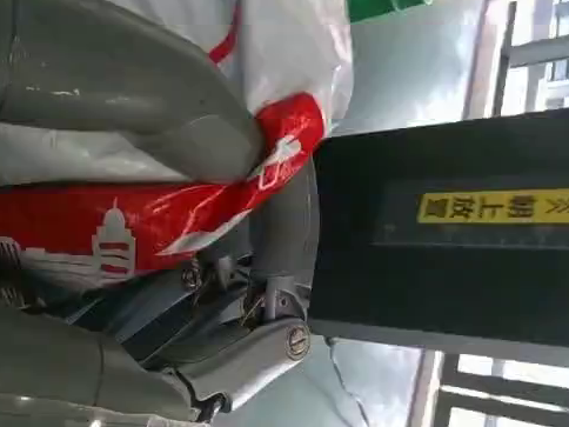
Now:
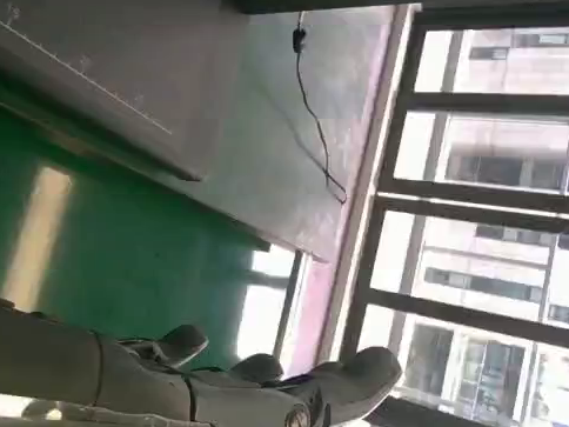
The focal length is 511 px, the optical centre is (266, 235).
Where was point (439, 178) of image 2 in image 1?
[513, 374]
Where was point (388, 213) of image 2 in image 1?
[454, 413]
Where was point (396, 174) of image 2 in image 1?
[465, 367]
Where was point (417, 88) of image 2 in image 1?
hidden
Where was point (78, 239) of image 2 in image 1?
out of view
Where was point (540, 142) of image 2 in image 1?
out of view
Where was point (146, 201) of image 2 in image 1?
out of view
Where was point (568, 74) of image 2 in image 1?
out of view
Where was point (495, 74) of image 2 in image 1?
hidden
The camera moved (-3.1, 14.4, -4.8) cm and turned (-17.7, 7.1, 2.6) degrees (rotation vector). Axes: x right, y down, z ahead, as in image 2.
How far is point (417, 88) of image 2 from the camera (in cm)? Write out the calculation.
Match in image 1: hidden, so can't triangulate
Depth by eye: about 288.4 cm
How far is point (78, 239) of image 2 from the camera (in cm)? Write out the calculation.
Match in image 1: out of view, so can't triangulate
Depth by eye: about 41.9 cm
